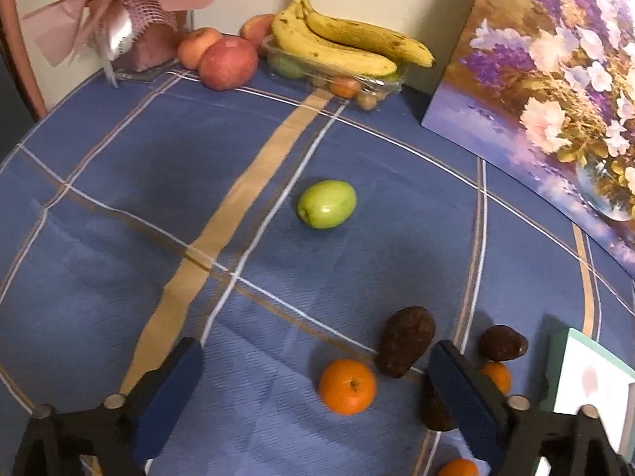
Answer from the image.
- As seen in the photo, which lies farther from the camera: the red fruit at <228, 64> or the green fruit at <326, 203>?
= red fruit
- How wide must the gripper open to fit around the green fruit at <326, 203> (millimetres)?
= 48
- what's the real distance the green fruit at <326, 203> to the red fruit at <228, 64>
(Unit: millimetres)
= 227
